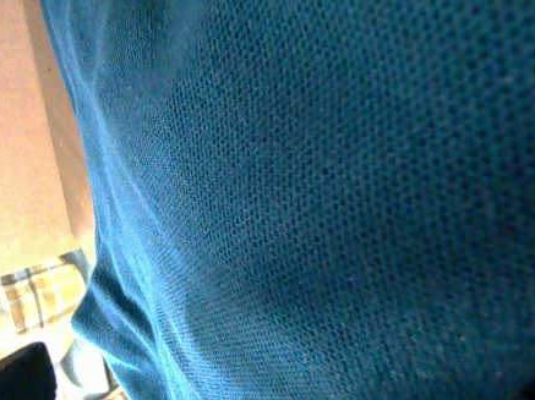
Q1. For the next grasp on the teal garment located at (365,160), shift left or shift right?
A1. right

Q2. Would you say the end effector should go up or down, in its camera view, to point directly at the teal garment?
A2. up

